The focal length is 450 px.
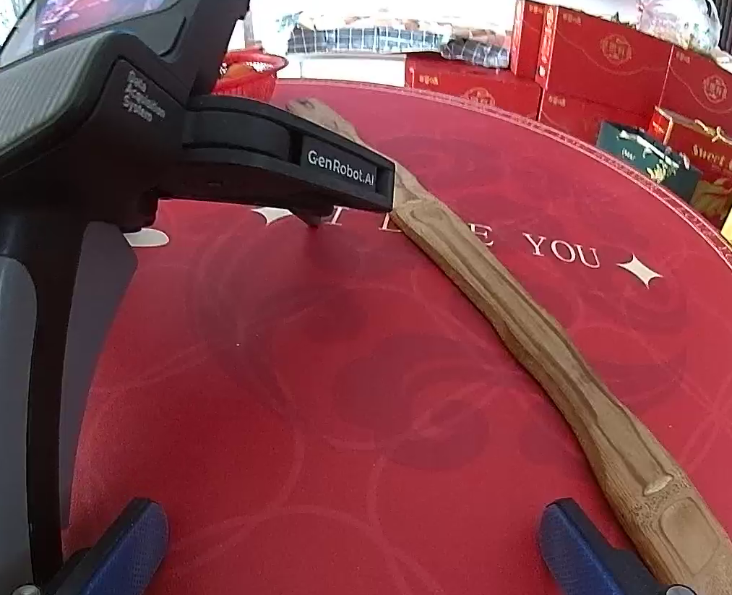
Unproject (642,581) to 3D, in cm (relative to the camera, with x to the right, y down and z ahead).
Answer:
(5.5, 5.2, 6.1)

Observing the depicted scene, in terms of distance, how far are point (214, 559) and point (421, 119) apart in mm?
333

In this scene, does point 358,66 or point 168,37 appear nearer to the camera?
point 168,37

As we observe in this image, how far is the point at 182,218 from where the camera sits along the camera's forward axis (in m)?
0.213

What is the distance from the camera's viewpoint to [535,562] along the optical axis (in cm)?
9.0

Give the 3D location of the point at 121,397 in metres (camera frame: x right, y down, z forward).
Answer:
(-0.080, 0.030, 0.127)

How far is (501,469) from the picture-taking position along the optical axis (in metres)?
0.111

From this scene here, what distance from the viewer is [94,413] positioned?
0.122 metres

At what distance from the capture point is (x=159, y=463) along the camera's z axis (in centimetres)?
11.0

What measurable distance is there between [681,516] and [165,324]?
180 millimetres

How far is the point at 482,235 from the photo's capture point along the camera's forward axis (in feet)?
0.659

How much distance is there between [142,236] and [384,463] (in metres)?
0.165

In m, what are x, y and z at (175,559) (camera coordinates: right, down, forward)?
(-0.047, 0.063, 0.089)

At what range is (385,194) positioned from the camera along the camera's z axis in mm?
143

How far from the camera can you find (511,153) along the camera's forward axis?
291 millimetres

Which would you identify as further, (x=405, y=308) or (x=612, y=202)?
(x=612, y=202)

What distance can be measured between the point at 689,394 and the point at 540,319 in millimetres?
66

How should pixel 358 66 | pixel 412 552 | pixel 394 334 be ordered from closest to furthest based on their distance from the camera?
pixel 412 552
pixel 394 334
pixel 358 66

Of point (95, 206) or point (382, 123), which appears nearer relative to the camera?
point (95, 206)

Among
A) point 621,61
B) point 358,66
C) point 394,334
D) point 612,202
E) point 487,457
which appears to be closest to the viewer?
point 487,457

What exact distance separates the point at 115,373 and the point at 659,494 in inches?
6.85

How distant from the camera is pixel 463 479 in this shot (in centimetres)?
10.9
